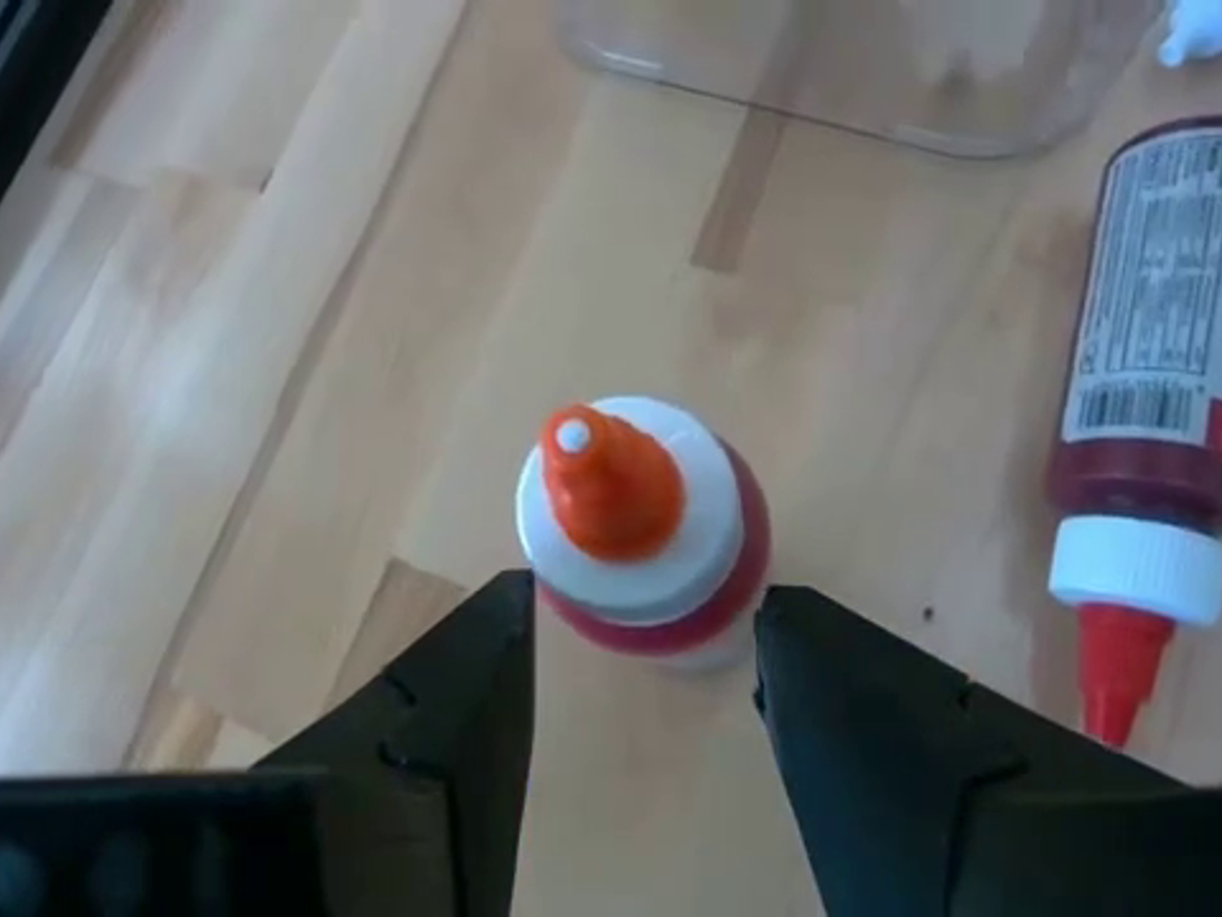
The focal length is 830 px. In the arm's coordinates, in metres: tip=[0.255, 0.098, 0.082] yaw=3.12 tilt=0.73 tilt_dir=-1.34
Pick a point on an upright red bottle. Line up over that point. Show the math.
Upright red bottle: pixel (635, 531)
Going straight down, the gripper lands at: (656, 610)
Error right in the image ~ 0.001 m
Error up in the image ~ 0.005 m
Image right, in the arm's axes = (cos(yaw), sin(yaw)) = (cos(3.12), sin(3.12)) = (-1.000, 0.022)
Image up, in the arm's axes = (-sin(yaw), cos(yaw)) = (-0.022, -1.000)
Move = error right * image right + error up * image up = 0.001 * (-1.000, 0.022) + 0.005 * (-0.022, -1.000) = (-0.001, -0.005) m
New position = tip + move = (0.255, 0.098) + (-0.001, -0.005) = (0.254, 0.093) m
Distance to move = sqrt((-0.001)**2 + (-0.005)**2) = 0.005 m
Already lined up (within 0.02 m)? 0.005 < 0.02, so yes
